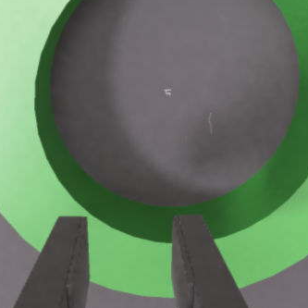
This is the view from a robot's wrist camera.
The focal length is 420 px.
Input: From where this photo was taken, how far away is the spot at pixel [92, 63]?
A) 0.123 meters
B) 0.243 meters
C) 0.951 meters
D) 0.481 meters
Output: A
Input: the camera and the spot at pixel [156, 216] more than 0.28 meters apart?
A) No
B) Yes
Output: A
Input: What's the camera's distance to the spot at pixel [85, 157]?
A) 0.242 meters
B) 0.132 meters
Output: B
Input: Calculate the distance from the spot at pixel [92, 63] to the spot at pixel [229, 196].
A) 0.123 meters
B) 0.086 meters
C) 0.061 meters
Output: C
Input: How far is the spot at pixel [289, 78] from me, looking through this camera?
A) 0.080 meters
B) 0.050 meters
C) 0.129 meters
Output: C
